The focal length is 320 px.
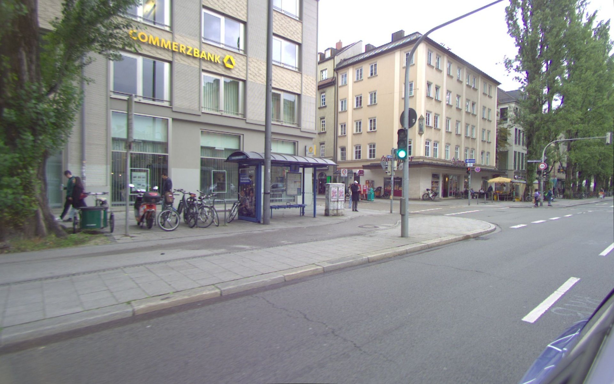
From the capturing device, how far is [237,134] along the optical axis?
19.2m

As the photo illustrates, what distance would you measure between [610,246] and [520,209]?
14721 mm

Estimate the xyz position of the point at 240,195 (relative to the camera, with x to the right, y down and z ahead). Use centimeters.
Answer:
(-248, 27, 1271)

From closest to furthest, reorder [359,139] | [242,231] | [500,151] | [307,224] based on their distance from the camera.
[242,231] < [307,224] < [359,139] < [500,151]

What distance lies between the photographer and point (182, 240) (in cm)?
804

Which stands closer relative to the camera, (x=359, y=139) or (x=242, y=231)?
(x=242, y=231)

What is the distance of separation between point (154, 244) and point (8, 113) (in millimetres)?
3909

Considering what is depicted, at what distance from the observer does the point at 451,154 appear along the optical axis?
3652 centimetres

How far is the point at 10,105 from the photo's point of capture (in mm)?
6784

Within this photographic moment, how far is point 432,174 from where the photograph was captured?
33.5 m

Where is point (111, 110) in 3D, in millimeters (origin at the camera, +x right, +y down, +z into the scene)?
(-8760, -3414, 14533)

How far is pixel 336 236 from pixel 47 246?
689 cm

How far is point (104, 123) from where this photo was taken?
14277 millimetres

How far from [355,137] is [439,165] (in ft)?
35.3

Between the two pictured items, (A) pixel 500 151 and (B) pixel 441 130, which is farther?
(A) pixel 500 151

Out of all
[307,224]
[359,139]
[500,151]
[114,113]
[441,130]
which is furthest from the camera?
[500,151]

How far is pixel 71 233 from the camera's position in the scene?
26.3 ft

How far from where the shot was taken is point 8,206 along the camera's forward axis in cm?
688

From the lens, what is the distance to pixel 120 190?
16916mm

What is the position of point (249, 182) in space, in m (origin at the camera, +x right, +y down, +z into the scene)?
(-2.06, -0.23, 12.30)

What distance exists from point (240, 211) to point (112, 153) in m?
9.45

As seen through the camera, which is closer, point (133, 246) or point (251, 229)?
point (133, 246)

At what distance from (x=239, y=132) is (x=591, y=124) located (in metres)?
50.1
